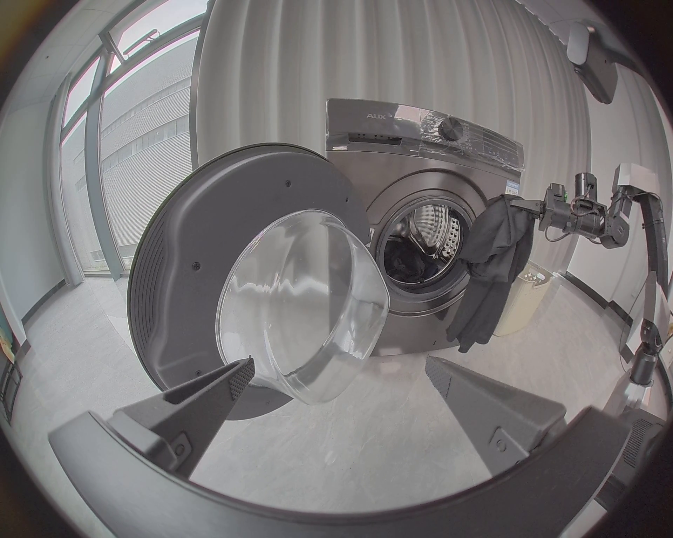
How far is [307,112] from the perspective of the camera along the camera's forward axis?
695 mm

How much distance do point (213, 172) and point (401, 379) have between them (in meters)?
0.781

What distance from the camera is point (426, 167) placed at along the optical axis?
37.8cm

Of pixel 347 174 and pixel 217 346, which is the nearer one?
pixel 217 346

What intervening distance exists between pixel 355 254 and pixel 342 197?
0.318ft

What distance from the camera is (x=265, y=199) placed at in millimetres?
174

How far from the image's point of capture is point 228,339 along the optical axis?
7.00 inches

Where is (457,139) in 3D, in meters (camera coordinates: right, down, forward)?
(0.286, -0.305, 0.322)

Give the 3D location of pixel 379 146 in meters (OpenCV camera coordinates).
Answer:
(0.097, -0.274, 0.358)

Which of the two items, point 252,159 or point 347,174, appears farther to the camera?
point 347,174

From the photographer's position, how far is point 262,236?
0.185 metres

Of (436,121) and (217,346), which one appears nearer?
(217,346)

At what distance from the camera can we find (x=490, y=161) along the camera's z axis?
35.3cm

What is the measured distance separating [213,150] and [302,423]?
125.7 cm

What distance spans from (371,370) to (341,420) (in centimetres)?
22.7

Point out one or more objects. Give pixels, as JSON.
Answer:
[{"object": "pale pleated curtain", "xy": [294, 70]}]

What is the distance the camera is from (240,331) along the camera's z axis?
0.610 feet

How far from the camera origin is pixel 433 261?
2.200ft
